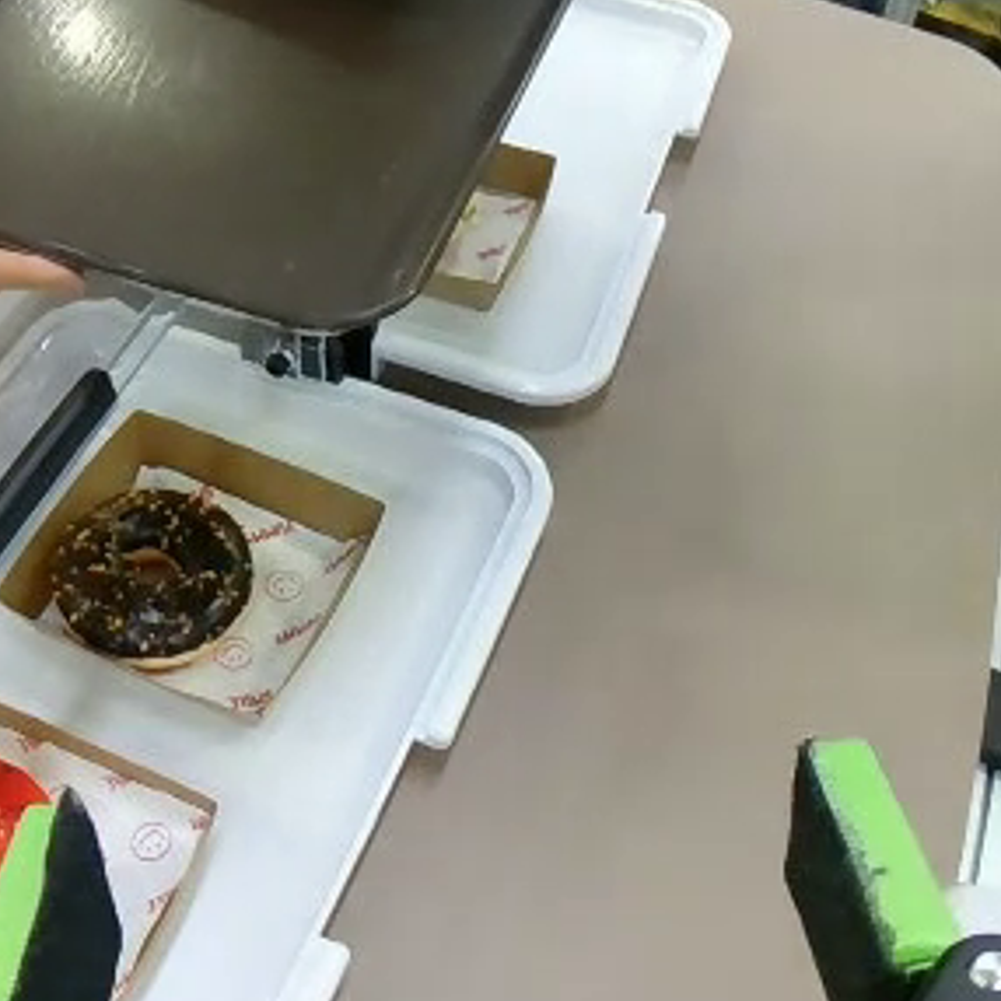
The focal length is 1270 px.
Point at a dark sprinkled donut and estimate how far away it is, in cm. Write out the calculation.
Pixel: (152, 575)
Opposite edges: (54, 579), (250, 579)
Size in pixels = 250 - 54 = 196 px
Real size ≈ 9.1 cm
Distance from the camera = focal length × real size / size in pixels = 1270 × 9.1 / 196 = 59.0 cm
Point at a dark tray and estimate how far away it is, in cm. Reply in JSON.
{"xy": [246, 127], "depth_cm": 50.0}
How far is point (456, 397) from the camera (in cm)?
69.5
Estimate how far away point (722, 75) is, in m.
0.912
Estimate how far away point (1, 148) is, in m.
0.503
